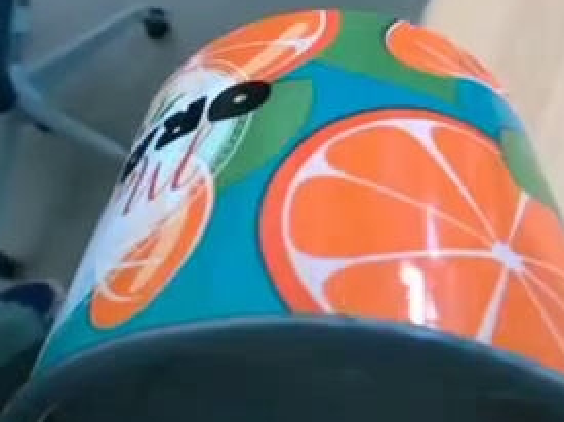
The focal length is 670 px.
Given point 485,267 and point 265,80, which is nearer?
point 485,267

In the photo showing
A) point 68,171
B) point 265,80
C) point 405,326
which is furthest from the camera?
point 68,171

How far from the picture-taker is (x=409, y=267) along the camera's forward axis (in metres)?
0.064

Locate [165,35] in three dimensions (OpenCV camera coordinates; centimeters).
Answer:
(-24.8, -36.8, 139.4)

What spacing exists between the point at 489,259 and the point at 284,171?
2.3 centimetres

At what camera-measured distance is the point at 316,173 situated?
0.074 metres

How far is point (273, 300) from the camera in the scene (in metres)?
0.061

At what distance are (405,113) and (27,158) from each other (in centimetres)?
141.4

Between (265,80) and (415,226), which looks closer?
(415,226)

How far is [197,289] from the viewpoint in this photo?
0.064 metres

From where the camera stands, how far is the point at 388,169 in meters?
0.075

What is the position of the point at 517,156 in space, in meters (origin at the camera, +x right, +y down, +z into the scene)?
(0.030, -0.007, 0.088)

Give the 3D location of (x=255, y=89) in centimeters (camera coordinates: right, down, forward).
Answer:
(-0.4, -1.6, 9.0)

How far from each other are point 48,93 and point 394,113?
57.13 inches

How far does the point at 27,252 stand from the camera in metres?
1.311

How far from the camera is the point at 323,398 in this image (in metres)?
0.077

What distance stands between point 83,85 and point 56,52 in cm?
9.6

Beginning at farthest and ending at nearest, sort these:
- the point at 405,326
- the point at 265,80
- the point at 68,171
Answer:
the point at 68,171 → the point at 265,80 → the point at 405,326

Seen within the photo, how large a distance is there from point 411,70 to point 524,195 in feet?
0.076

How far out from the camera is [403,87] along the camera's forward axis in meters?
0.088

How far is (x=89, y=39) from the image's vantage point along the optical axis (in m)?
1.349

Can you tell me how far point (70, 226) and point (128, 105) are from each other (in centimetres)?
27.4

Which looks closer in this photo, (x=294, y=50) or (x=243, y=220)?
(x=243, y=220)
